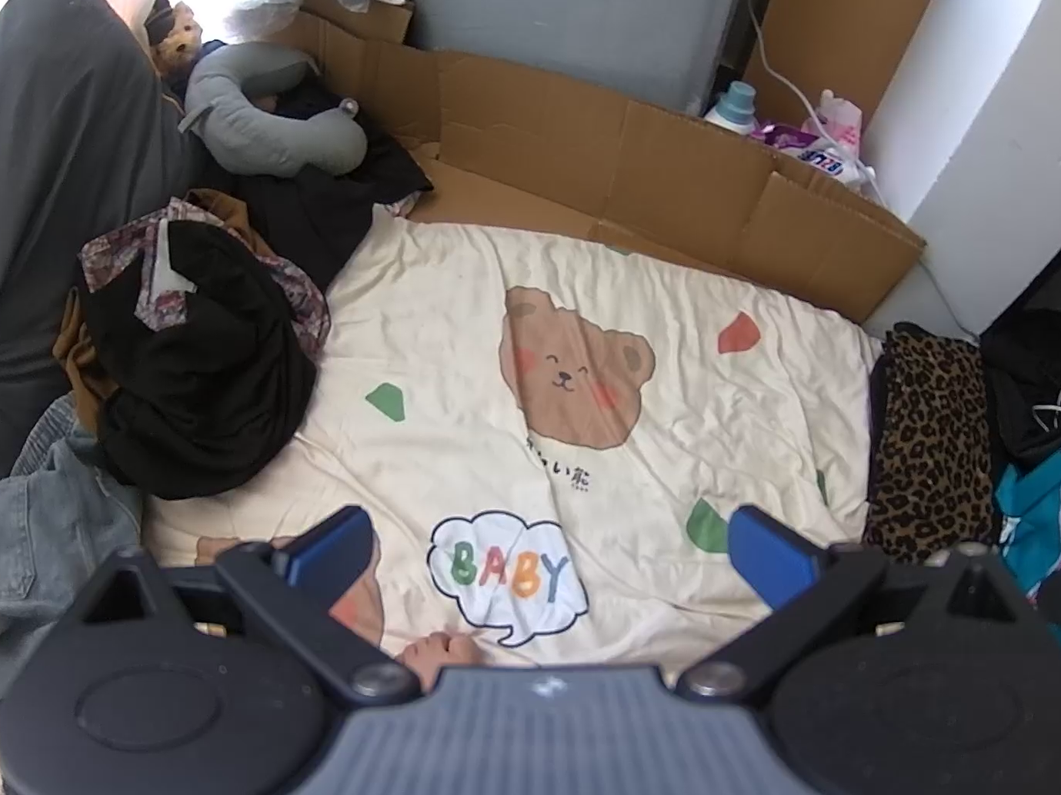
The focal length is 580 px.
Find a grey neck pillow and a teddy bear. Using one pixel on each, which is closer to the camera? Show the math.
Grey neck pillow: pixel (248, 142), depth ~ 61.7 cm
Teddy bear: pixel (574, 374), depth ~ 70.6 cm
Comparison: 61.7 < 70.6
Closer to the camera: grey neck pillow
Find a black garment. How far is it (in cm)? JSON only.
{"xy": [215, 392], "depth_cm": 54.7}
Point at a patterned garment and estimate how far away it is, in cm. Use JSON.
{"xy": [103, 257], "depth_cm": 53.2}
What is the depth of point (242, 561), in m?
0.085
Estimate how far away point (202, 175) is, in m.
0.629
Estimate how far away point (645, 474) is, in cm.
64.9
